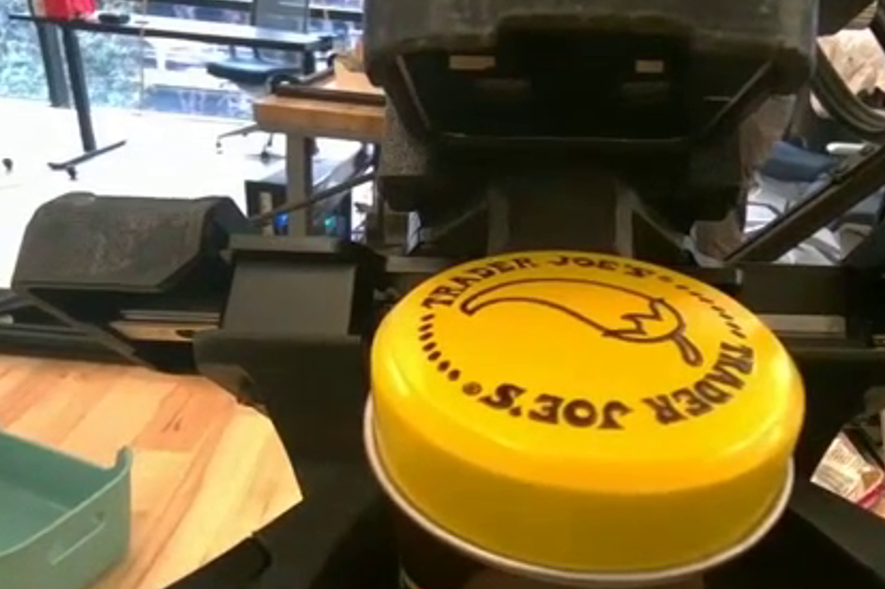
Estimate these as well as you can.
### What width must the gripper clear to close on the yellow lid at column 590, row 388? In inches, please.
1.7in

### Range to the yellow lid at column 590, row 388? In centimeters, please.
6.9cm

